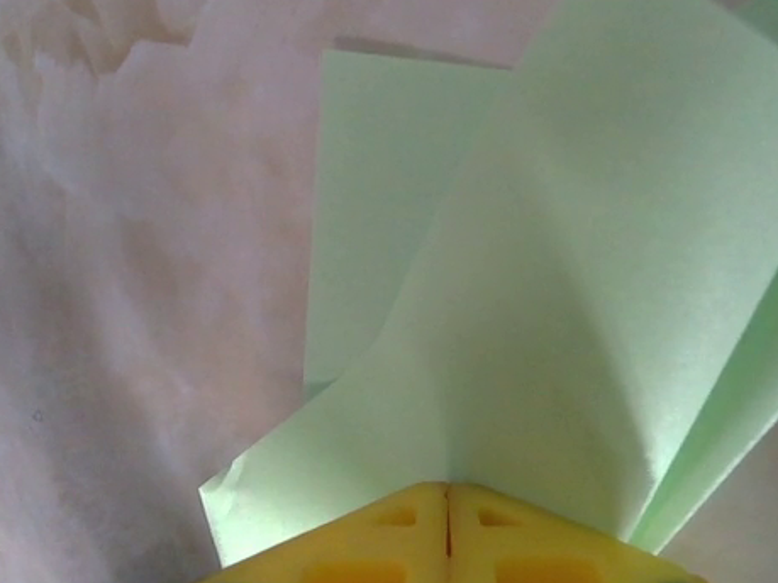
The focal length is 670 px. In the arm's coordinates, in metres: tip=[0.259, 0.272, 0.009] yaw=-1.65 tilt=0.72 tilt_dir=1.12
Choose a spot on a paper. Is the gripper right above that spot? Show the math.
Paper: pixel (655, 149)
Where the gripper would land: (454, 513)
Gap right in the picture ≈ 0.026 m
Gap up in the picture ≈ 0.051 m
Picture right, in the arm's axes = (cos(yaw), sin(yaw)) = (cos(-1.65), sin(-1.65)) = (-0.079, -0.997)
Picture up, in the arm's axes = (-sin(yaw), cos(yaw)) = (0.997, -0.079)
Move = gap right × picture right + gap up × picture up = 0.026 × (-0.079, -0.997) + 0.051 × (0.997, -0.079) = (0.049, -0.030) m
Goal = tip + move = (0.259, 0.272) + (0.049, -0.030) = (0.308, 0.242) m
Distance to move = √(0.049² + (-0.030)²) = 0.057 m
Lined up (within 0.02 m)? 0.057 ≥ 0.02, so no
